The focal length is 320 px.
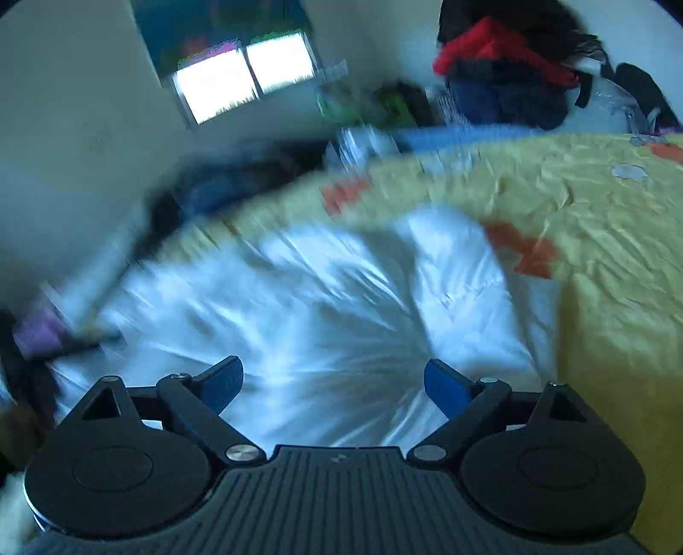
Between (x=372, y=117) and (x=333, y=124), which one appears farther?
(x=333, y=124)

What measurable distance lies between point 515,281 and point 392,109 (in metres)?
2.189

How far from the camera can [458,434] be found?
0.063 m

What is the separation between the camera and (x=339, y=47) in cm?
201.2

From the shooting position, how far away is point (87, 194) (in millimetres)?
1467

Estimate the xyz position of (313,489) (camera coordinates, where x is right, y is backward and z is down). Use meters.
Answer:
(-0.004, -0.047, 0.035)

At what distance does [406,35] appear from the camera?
1.820 m

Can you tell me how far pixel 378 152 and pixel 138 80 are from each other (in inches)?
72.02

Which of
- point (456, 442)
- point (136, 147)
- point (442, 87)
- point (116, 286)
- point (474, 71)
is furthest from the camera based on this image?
point (136, 147)

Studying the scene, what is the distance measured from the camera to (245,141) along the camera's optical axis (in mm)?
1937

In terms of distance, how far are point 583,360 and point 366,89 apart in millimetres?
2256

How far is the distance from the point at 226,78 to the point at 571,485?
7.702 ft

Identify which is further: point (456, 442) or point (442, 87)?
point (442, 87)

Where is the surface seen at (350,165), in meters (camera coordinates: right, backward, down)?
(0.029, -0.708, -0.284)

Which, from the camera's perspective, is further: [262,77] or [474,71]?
[262,77]

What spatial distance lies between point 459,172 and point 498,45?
3.375 ft

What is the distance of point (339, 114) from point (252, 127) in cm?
59.8

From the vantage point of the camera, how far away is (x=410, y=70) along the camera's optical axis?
204.3cm

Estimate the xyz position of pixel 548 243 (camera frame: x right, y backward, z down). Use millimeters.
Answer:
(180, -227, -36)

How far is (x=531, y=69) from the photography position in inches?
35.02

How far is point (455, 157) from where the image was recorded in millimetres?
479

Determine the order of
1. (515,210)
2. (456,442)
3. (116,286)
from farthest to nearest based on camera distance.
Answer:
(116,286) > (515,210) > (456,442)

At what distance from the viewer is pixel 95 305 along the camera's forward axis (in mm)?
699
